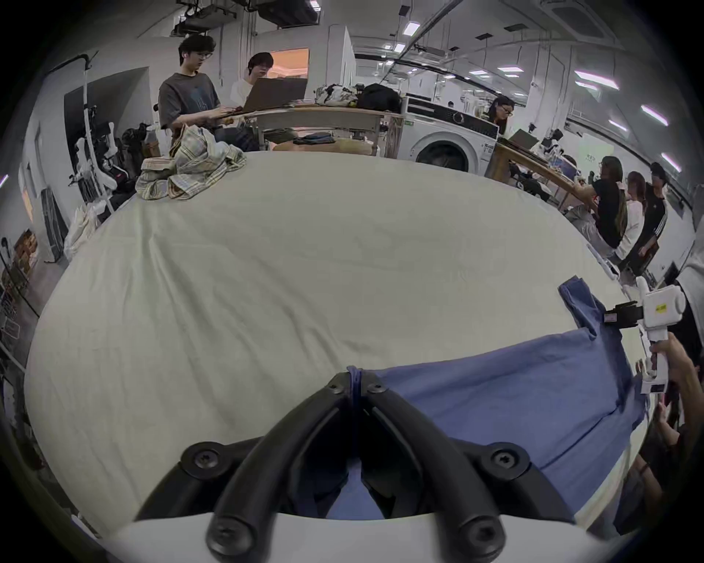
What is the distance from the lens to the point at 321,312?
8.49 inches

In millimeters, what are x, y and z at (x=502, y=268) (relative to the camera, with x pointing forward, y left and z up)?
(299, -259, 23)

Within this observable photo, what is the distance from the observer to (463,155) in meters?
0.978

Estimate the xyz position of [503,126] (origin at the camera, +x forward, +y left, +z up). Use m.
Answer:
(1.254, -1.423, 1.470)

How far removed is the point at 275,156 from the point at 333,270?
2.020 feet

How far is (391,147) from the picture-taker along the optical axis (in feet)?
3.474

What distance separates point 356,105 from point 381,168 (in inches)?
30.13

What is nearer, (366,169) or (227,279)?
(227,279)

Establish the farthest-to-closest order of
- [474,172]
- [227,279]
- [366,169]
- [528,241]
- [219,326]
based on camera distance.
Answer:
[474,172]
[366,169]
[528,241]
[227,279]
[219,326]

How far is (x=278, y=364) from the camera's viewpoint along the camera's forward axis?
174mm

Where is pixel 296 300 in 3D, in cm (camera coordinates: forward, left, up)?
(22.3, 6.1, -1.9)

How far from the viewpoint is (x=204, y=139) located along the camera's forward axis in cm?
37.7

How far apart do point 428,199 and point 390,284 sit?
300 mm

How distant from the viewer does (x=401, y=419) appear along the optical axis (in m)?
0.066

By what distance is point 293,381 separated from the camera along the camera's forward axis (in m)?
0.165

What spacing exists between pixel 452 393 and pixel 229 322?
0.736 feet

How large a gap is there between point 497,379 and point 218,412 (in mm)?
256

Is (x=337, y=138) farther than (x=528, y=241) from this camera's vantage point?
Yes

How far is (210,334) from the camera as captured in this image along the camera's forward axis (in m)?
0.180

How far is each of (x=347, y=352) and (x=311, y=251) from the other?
5.87 inches

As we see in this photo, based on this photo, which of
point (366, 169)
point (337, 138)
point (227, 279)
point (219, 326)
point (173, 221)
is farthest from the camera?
point (337, 138)

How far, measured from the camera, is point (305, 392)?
6.32 inches

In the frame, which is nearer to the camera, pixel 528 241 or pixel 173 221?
pixel 173 221
